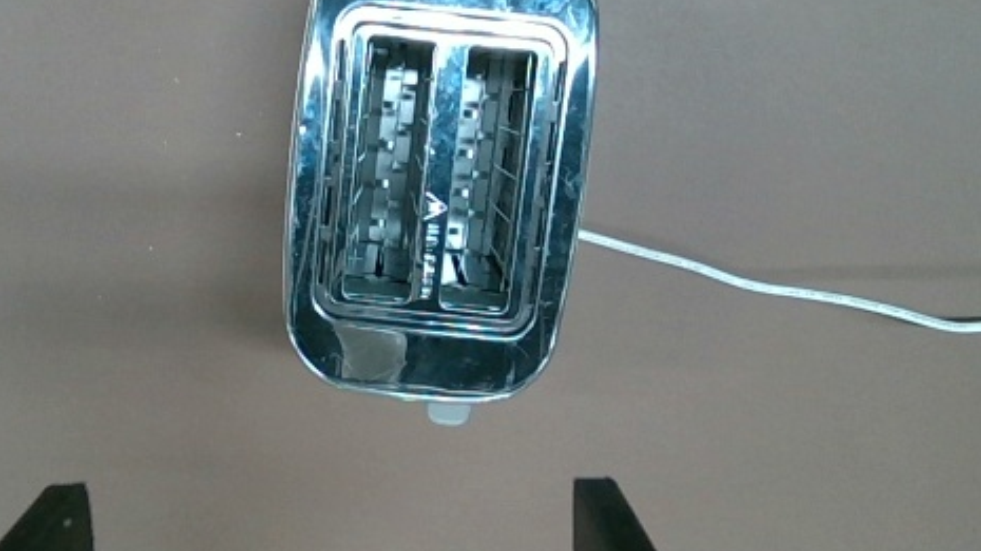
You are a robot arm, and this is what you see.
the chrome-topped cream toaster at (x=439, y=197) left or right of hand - right
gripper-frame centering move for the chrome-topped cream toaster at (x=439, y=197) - 0.041 m to the right, 0.028 m up
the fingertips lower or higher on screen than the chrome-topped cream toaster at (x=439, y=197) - lower
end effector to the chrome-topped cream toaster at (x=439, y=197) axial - 0.271 m
